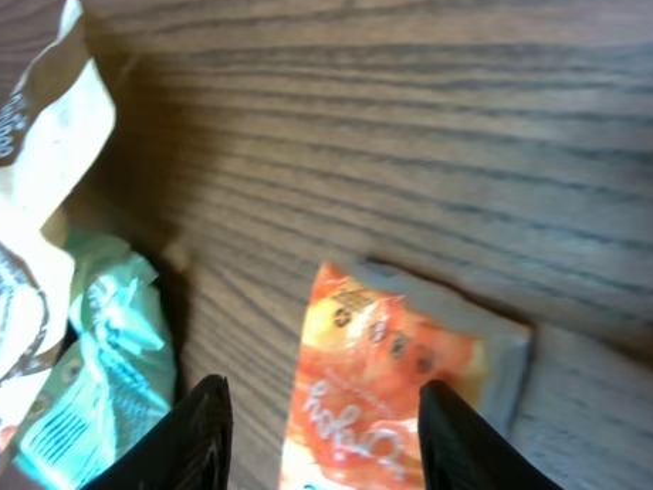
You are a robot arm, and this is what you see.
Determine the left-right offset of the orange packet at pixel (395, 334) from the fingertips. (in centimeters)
I'd say 1.4 cm right.
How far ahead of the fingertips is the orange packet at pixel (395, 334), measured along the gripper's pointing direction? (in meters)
Approximately 0.017 m.
